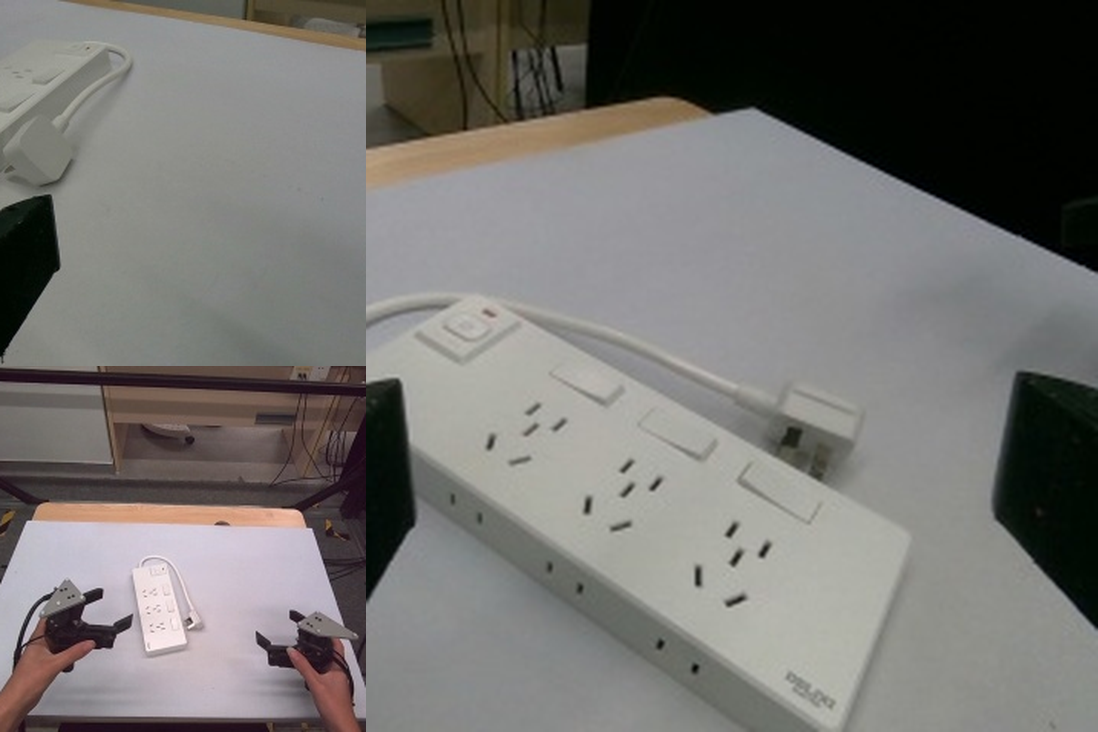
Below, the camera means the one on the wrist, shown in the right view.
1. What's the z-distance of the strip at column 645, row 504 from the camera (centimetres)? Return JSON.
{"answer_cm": 22.7}
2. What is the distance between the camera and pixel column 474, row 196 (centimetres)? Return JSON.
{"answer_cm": 40.5}
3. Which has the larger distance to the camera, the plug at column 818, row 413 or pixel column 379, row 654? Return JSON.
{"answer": "plug at column 818, row 413"}
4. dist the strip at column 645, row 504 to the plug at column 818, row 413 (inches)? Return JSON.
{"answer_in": 3.4}
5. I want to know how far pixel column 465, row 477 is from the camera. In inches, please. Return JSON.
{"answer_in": 8.5}
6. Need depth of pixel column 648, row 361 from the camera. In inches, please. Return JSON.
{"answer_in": 12.8}
